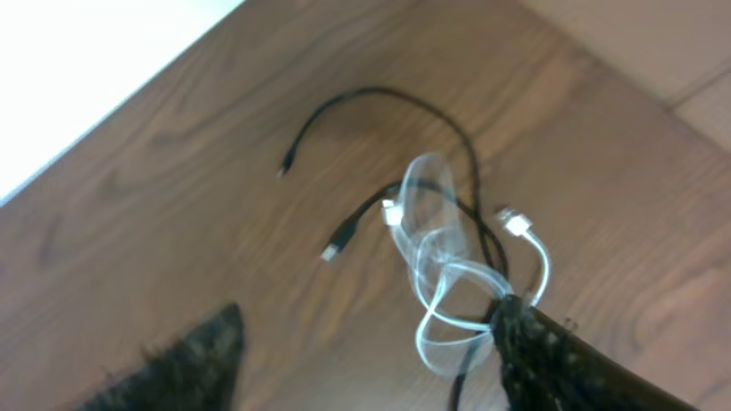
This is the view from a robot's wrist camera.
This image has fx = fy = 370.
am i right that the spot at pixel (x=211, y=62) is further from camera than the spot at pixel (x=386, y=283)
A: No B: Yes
B
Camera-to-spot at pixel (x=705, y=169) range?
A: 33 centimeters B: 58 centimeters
A
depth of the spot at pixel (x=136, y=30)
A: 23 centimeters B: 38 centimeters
B
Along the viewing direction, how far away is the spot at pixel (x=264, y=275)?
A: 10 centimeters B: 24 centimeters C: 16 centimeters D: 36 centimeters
D
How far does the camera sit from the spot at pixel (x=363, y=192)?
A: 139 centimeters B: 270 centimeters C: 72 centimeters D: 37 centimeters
D
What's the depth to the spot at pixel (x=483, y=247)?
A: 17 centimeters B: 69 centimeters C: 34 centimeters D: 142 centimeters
C
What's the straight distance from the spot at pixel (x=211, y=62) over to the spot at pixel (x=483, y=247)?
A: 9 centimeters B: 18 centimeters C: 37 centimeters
C
